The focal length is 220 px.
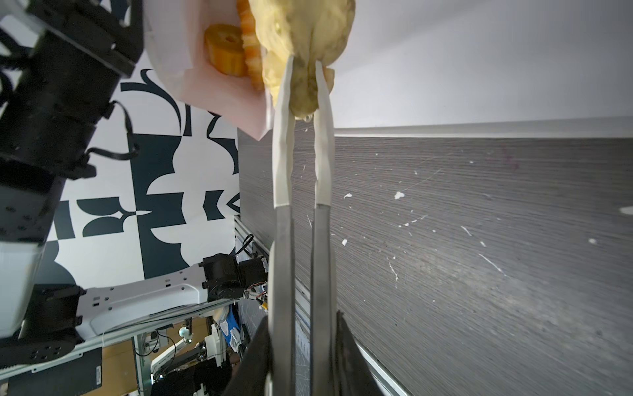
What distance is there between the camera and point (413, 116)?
0.203 metres

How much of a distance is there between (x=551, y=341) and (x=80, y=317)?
1.833ft

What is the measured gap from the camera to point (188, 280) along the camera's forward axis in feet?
1.395

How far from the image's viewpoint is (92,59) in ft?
0.649

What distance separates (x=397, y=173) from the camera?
0.225 metres

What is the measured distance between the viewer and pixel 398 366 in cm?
24.3

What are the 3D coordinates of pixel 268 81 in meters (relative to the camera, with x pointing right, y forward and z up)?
(-0.020, 0.134, 0.067)

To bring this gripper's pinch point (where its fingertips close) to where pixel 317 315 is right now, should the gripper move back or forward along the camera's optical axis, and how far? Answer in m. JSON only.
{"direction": "back", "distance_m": 0.024}

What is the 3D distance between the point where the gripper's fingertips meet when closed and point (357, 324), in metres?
0.238

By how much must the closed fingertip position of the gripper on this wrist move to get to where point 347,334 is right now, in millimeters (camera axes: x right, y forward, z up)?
(15, -26, 12)

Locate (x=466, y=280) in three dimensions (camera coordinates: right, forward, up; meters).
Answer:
(0.133, 0.179, -0.061)

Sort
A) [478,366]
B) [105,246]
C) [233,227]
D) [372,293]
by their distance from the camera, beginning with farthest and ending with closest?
[233,227]
[105,246]
[372,293]
[478,366]

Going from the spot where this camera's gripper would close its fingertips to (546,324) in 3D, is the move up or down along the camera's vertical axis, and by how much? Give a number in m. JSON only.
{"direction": "down", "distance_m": 0.024}

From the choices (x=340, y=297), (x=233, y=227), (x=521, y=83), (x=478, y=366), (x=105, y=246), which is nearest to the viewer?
(x=521, y=83)

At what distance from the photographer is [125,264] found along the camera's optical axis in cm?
66.7

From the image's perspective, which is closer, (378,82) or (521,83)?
(521,83)

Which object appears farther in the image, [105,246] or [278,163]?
[105,246]

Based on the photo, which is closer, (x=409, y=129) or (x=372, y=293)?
(x=409, y=129)

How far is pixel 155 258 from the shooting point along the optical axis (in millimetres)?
705

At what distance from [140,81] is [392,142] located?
699 millimetres

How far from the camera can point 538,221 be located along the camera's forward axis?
14.1cm

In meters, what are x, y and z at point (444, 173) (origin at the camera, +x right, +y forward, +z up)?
(0.120, 0.186, 0.021)

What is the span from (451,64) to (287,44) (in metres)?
0.138

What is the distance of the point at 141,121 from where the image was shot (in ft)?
2.043

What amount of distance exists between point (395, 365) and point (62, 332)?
47.7cm

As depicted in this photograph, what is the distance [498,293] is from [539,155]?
92 millimetres

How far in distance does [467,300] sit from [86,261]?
0.863m
